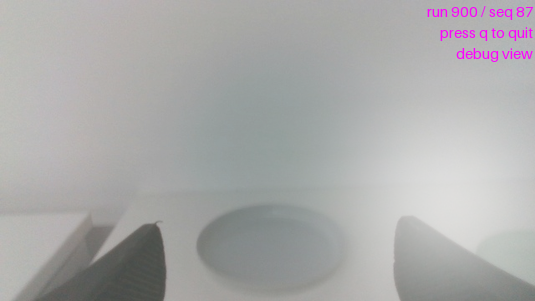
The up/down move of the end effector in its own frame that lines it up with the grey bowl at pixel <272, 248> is 0.223 m down.
